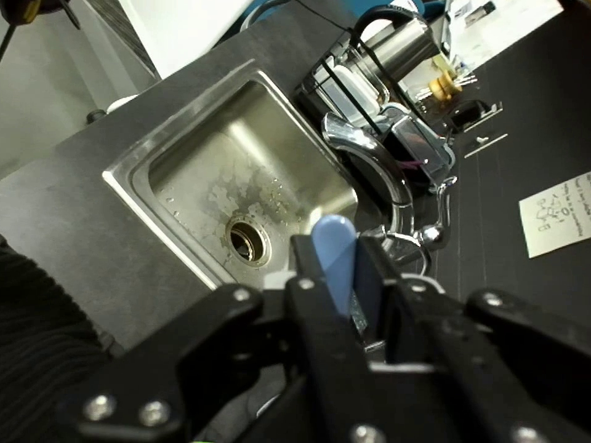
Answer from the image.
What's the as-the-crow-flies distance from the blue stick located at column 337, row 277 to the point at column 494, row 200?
Straight-line distance, the blue stick located at column 337, row 277 to the point at column 494, row 200: 89.6 centimeters.
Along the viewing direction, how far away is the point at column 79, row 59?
Relative to the camera, the point at column 79, row 59 sits at a depth of 169.5 centimeters.
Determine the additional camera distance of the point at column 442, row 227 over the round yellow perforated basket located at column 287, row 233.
I can't find the round yellow perforated basket in this picture.
